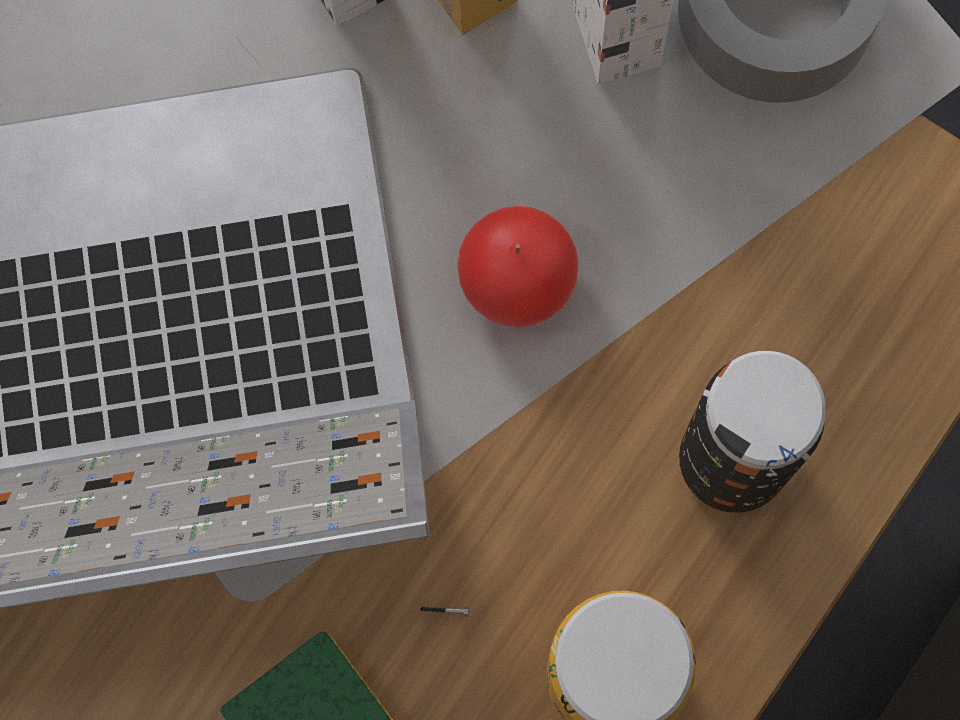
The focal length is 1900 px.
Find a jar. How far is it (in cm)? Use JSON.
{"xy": [621, 660], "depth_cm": 90.1}
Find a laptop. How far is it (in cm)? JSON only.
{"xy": [199, 340], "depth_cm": 105.8}
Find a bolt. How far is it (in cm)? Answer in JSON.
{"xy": [447, 610], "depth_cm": 103.1}
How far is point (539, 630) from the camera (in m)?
1.03
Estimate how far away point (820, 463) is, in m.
1.05
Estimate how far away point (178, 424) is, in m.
1.05
